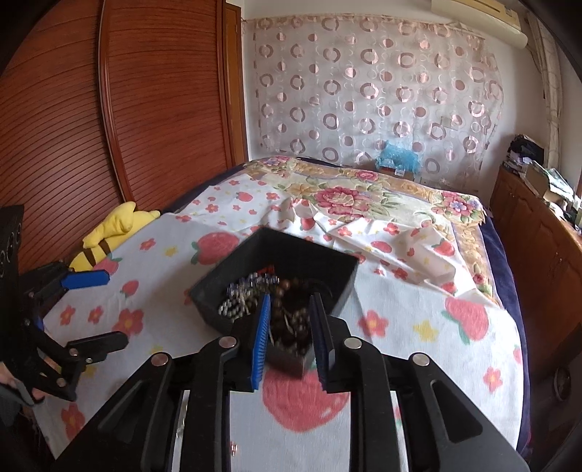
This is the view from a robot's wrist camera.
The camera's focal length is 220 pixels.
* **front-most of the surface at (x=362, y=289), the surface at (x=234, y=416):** surface at (x=234, y=416)
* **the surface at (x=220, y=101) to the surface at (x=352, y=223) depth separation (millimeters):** 206
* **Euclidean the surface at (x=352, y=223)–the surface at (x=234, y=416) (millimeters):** 769
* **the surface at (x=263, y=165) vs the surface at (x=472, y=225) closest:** surface at (x=472, y=225)
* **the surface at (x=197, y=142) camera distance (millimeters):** 1009
